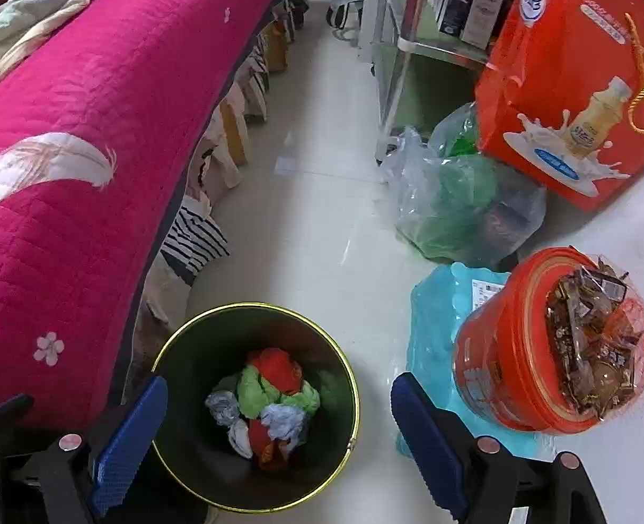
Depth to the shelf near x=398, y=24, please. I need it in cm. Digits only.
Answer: 46.2
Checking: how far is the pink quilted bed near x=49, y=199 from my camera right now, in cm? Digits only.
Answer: 18.7
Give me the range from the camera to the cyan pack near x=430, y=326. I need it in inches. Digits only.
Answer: 20.8
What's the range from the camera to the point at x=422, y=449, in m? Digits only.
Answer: 0.083
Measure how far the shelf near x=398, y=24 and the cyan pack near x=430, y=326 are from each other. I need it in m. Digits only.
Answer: 0.539
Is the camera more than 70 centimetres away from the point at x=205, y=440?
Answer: no
